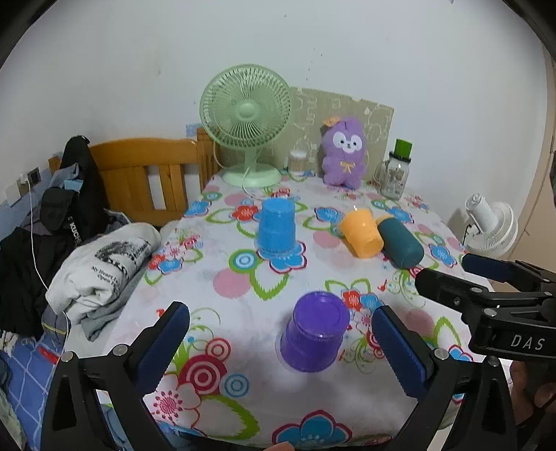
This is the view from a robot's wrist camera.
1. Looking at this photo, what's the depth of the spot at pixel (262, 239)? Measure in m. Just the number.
0.363
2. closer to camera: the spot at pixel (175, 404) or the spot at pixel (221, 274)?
spot at pixel (175, 404)
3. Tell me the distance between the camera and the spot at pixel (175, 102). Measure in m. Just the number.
0.601
